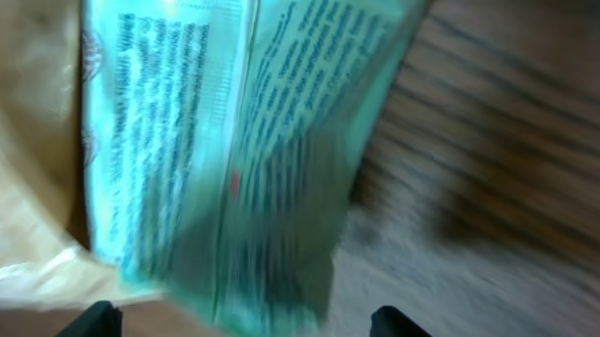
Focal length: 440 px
What's the depth of the bag located at column 250, row 19 in this frame? [mm] Roughly is fine.
Answer:
84
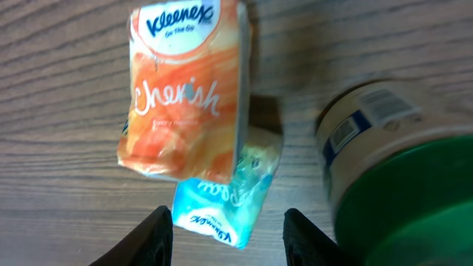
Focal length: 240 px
What's the depth of the orange-and-white foil sachet in this frame? [mm] Roughly is fine.
Answer:
93
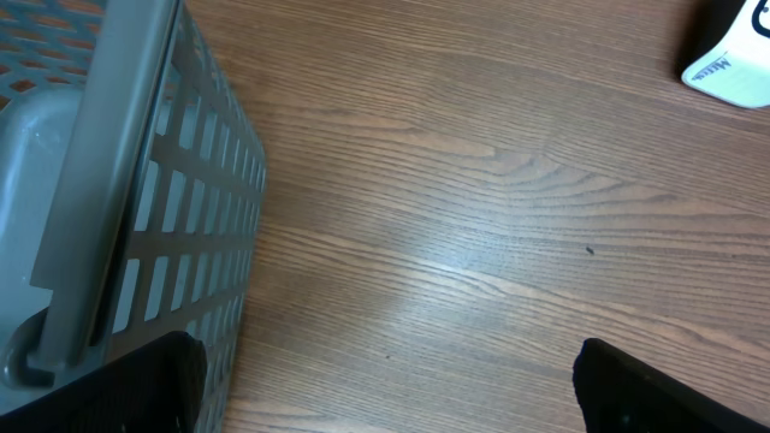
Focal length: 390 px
What's the depth of the grey basket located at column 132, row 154 in this frame? [mm] Roughly is fine.
Answer:
107
